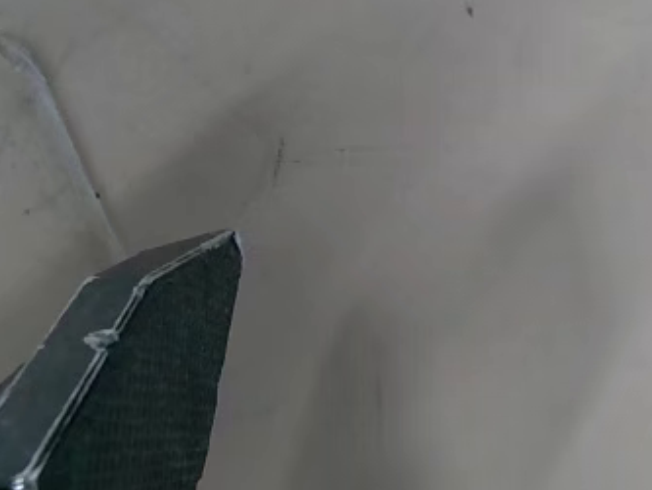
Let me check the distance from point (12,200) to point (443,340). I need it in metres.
0.08 m
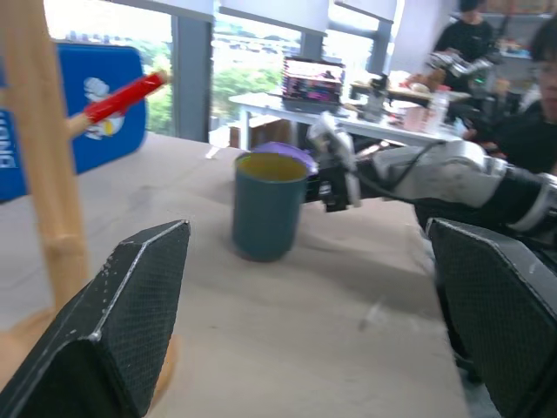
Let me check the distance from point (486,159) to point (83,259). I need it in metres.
0.37 m
